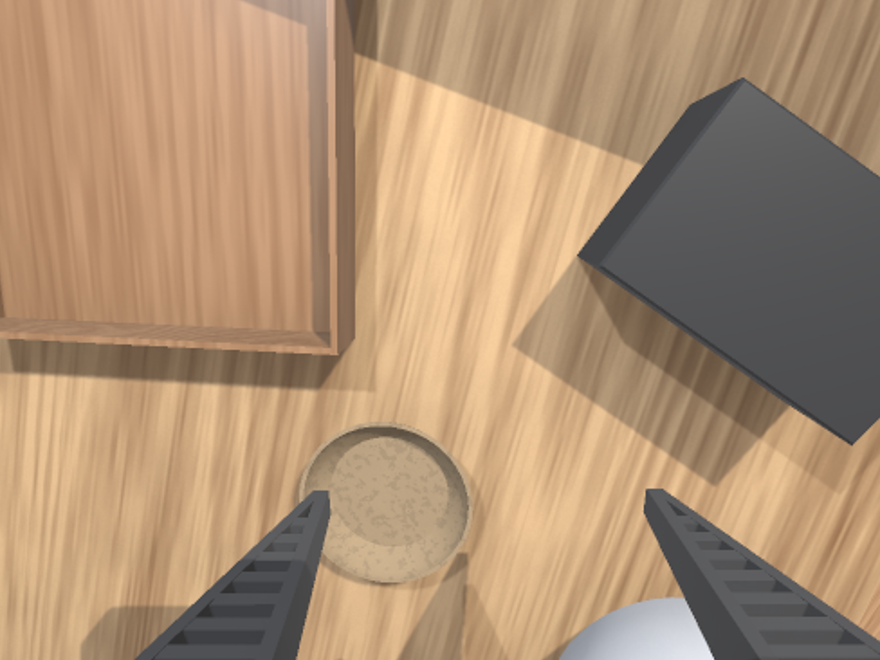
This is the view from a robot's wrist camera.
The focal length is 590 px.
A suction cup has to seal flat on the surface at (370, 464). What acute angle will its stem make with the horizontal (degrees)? 90°
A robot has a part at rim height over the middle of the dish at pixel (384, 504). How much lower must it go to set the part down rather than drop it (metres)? 0.01m
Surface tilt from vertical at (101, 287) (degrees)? 90°
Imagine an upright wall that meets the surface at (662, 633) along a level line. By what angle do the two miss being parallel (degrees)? 10°
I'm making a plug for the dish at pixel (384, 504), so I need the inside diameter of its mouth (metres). 0.06m
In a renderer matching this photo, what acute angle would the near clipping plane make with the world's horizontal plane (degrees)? 12°
